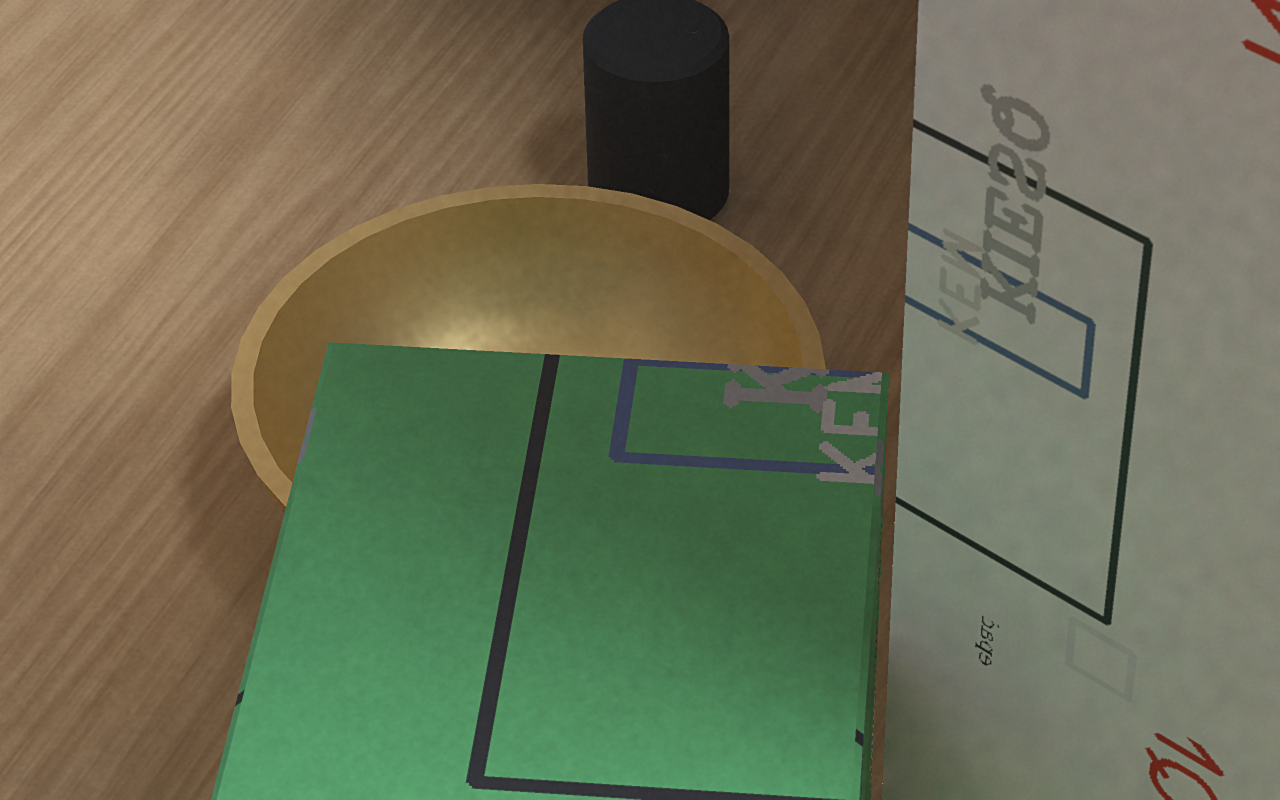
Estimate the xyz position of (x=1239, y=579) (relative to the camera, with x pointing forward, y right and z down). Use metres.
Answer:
(0.303, 0.054, 0.016)

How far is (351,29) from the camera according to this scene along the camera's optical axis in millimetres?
557

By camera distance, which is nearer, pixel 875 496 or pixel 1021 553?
pixel 1021 553

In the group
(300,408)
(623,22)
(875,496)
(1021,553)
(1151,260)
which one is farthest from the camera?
(623,22)

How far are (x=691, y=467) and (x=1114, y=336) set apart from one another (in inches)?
3.10

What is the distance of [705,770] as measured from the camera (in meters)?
0.334

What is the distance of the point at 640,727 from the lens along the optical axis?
338 millimetres

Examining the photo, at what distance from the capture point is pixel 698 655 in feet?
1.132

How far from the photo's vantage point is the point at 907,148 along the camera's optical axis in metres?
0.531

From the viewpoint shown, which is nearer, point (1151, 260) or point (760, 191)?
point (1151, 260)

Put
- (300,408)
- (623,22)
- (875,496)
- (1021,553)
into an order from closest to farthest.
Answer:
(1021,553) → (875,496) → (300,408) → (623,22)

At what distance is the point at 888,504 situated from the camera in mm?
472

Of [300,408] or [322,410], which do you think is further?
[300,408]

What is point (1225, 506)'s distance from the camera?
299 millimetres

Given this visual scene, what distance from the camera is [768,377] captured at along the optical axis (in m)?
0.376

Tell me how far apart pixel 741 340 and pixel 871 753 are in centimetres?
8.7

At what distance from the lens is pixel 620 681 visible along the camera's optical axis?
34.3 centimetres

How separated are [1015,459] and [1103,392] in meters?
0.016

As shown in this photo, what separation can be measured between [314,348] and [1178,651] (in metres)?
0.189

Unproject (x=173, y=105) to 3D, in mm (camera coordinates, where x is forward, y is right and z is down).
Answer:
(543, -75, -48)

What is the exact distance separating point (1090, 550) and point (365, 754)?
76 millimetres

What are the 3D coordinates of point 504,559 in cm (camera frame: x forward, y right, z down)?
(35.6, -1.4, 1.7)
